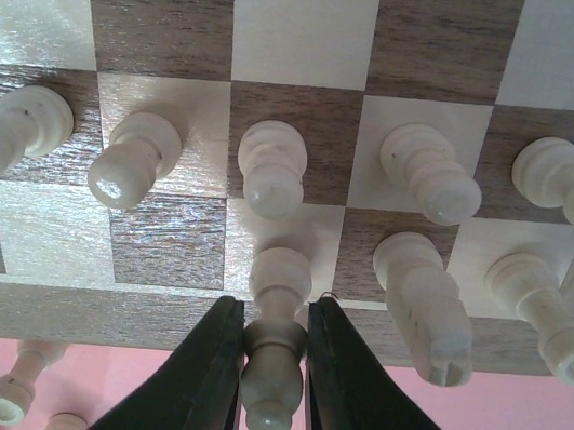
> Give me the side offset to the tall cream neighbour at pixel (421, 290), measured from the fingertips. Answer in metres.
Right: 0.030m
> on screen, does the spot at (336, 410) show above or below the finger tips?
Below
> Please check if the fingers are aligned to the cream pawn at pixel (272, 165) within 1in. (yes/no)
No
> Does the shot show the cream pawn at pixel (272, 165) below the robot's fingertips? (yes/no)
No
